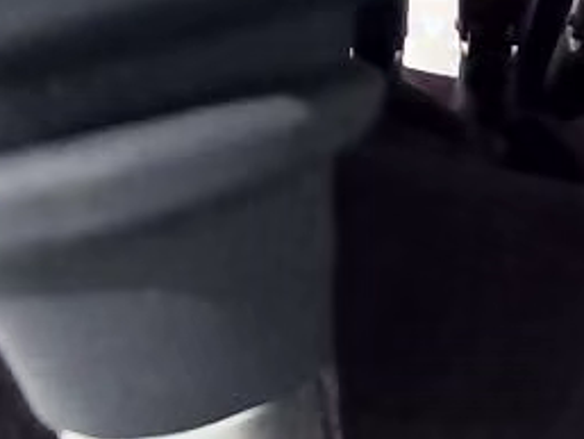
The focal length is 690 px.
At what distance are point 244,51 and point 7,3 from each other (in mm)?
15

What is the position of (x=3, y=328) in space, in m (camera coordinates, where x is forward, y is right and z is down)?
(0.057, -0.023, 0.009)

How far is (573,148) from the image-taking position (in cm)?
13.3

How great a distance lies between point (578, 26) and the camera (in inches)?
4.54

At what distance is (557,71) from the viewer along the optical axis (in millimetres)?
126

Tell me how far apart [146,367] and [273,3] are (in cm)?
3.0

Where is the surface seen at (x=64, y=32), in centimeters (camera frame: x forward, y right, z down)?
(4.7, -1.4, -1.2)

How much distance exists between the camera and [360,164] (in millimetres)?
122

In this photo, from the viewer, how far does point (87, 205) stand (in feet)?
0.16

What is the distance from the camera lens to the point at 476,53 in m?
0.13

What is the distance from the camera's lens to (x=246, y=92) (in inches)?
2.06

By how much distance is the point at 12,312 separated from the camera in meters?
0.06

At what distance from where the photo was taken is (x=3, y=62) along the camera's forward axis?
47mm

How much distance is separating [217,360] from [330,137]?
0.02m

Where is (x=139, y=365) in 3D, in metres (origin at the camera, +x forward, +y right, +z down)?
(0.057, -0.012, 0.012)
